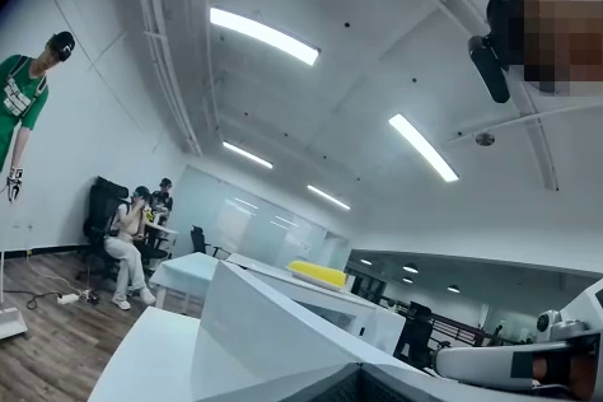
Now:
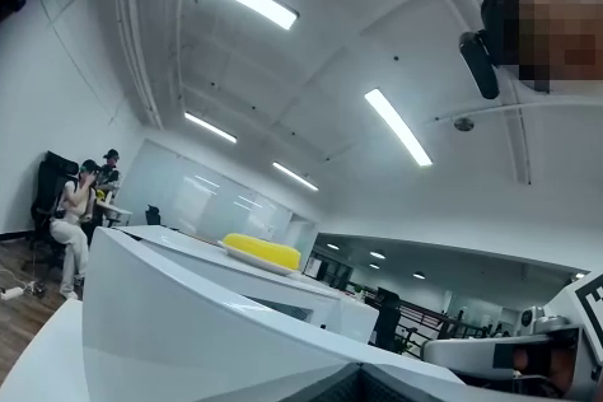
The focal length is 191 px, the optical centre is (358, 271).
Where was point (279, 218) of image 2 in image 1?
[314, 236]
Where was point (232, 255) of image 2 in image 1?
[296, 277]
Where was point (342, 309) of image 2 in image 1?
[377, 318]
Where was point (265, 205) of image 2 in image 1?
[301, 224]
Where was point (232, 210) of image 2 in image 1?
[270, 229]
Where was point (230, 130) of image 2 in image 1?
[266, 156]
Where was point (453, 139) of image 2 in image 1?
[476, 153]
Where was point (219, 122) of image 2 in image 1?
[255, 149]
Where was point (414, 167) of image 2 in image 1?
[440, 182]
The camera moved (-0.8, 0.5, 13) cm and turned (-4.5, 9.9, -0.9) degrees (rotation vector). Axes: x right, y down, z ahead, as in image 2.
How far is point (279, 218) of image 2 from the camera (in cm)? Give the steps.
In image 1: (314, 236)
Lens distortion: small
Corrected for the turn = (314, 236) rotated by (4.5, -9.9, 0.9) degrees = (277, 217)
Disparity in x = 277 - 279 = -2 px, too small to triangulate
Depth by eye ≈ 501.8 cm
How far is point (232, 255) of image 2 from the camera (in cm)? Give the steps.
In image 1: (296, 277)
Lens distortion: too large to triangulate
Depth by eye ≈ 31.7 cm
